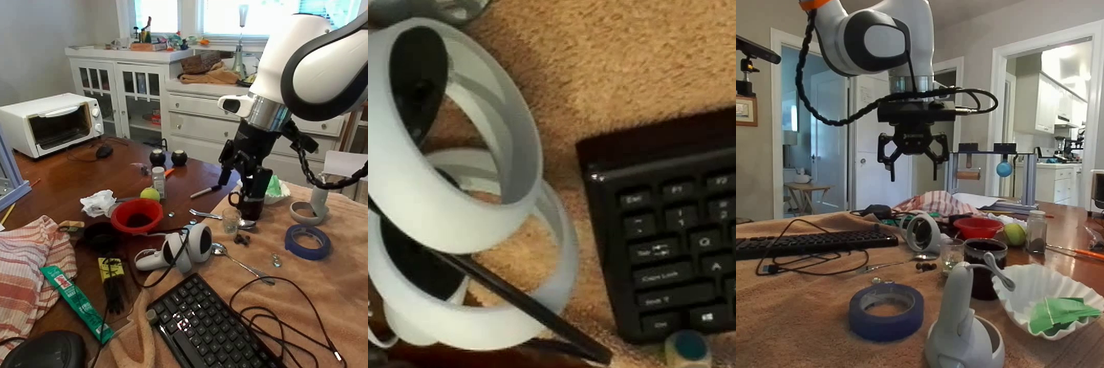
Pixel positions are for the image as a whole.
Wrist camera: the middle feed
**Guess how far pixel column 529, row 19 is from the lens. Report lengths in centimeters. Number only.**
32.5

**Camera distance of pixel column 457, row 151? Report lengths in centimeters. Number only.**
35.4

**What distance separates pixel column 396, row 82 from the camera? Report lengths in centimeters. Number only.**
30.0

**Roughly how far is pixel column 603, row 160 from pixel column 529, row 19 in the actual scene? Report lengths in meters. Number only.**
0.072

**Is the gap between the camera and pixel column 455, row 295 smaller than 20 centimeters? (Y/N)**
N

